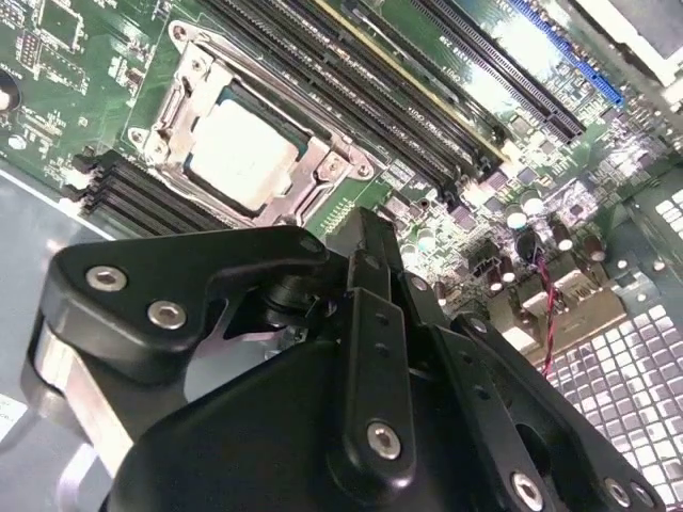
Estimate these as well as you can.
- What distance separates the surface at (217, 74) from the camera?
Options: 0.174 m | 0.290 m
- 0.174 m
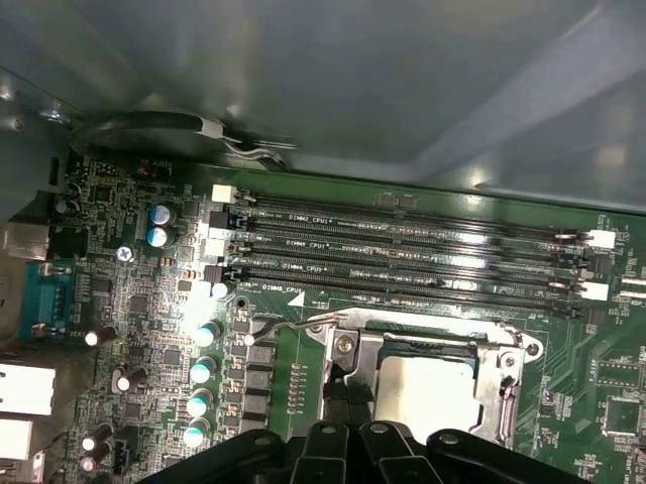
- What distance separates the surface at (79, 288) from the camera?
Options: 0.627 m | 1.210 m | 0.168 m | 0.325 m
- 0.168 m
